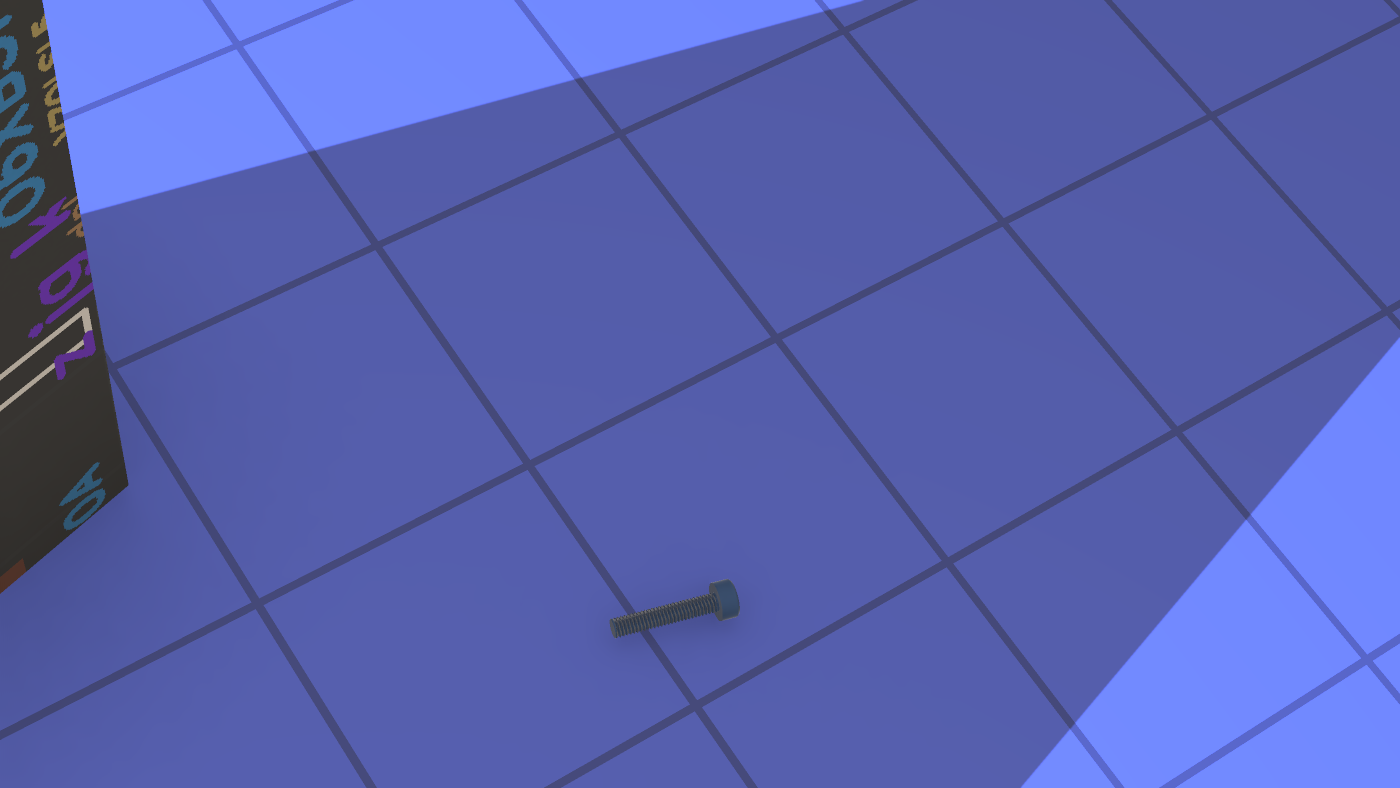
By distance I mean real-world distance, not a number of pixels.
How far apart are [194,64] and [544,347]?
0.251ft

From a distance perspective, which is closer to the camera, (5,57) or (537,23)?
(5,57)

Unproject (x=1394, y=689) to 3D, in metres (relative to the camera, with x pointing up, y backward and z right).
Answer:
(-0.044, -0.359, 0.102)

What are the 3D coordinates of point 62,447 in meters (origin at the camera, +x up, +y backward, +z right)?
(-0.007, -0.328, -0.086)

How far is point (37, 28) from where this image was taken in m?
0.262

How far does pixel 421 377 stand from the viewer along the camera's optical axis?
0.367 m

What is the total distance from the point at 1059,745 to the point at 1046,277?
8.1 cm

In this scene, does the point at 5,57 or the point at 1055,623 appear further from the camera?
the point at 1055,623

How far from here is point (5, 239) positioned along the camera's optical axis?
0.284 metres

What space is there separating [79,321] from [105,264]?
0.063 meters

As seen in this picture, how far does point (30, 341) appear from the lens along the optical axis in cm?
30.3

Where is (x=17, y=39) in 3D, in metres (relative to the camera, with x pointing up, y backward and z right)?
(0.038, -0.261, -0.073)

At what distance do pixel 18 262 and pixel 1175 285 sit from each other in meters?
0.188

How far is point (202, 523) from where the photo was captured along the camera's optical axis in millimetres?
350

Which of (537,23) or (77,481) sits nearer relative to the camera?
(77,481)

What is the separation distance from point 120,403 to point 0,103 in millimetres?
99

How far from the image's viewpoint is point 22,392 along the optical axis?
12.19 inches

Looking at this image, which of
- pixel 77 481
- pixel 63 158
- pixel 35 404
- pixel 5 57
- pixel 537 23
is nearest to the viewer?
pixel 5 57

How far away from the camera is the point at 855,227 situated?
39.1 cm

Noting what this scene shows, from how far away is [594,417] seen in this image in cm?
36.7

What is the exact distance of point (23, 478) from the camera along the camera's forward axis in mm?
324

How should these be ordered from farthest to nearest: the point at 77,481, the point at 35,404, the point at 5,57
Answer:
the point at 77,481 > the point at 35,404 > the point at 5,57

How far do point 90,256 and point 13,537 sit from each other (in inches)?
2.21
